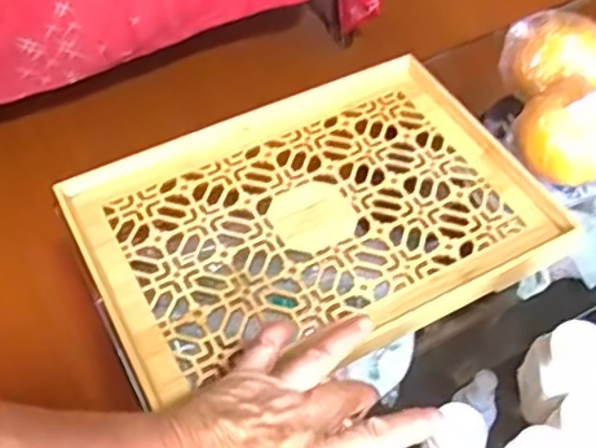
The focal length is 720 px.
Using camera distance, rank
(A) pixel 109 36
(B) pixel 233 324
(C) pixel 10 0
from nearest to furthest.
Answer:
(B) pixel 233 324 < (C) pixel 10 0 < (A) pixel 109 36

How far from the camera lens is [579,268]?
0.773m

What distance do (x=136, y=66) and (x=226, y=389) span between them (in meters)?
1.043

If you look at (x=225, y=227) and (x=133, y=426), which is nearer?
(x=133, y=426)

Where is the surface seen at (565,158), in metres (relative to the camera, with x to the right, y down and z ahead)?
(0.207, -0.050, 0.557)

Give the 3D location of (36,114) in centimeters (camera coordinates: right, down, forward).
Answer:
(-46.3, -19.4, 128.2)

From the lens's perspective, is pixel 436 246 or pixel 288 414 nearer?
pixel 288 414

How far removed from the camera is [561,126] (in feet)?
1.776

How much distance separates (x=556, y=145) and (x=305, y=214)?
0.651 feet

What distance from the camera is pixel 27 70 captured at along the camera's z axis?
1.042m

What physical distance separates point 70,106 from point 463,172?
918mm

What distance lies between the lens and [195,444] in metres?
0.344

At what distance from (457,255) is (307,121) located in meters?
0.176

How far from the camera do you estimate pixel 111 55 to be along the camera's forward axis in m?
1.089

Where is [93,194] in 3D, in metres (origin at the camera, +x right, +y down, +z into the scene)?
(-0.156, -0.022, 0.553)

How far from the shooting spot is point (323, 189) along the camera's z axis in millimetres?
565

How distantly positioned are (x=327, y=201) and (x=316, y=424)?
0.218 metres

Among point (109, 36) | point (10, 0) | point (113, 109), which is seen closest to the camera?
point (10, 0)

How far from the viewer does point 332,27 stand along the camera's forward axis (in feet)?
4.679

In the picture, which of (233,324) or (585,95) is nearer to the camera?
(233,324)

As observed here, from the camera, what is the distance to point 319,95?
61.7 cm

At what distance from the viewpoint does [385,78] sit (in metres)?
0.640

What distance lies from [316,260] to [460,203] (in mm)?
125
